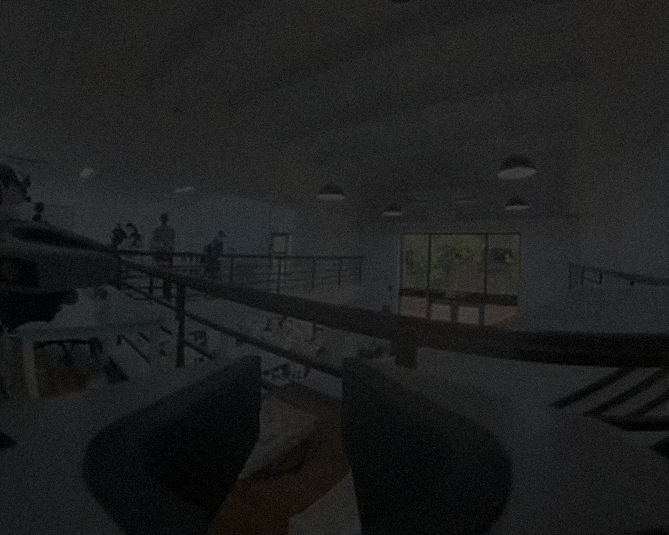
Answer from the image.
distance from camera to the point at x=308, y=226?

6.34 m

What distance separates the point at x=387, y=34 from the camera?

2.92 m

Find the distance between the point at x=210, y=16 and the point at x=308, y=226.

4.49 m

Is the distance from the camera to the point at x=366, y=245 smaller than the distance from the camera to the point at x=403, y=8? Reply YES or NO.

NO

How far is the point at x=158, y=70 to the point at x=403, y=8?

3.60 m

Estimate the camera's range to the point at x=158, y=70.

3.25 m

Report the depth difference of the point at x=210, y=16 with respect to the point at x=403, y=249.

-4.81 m

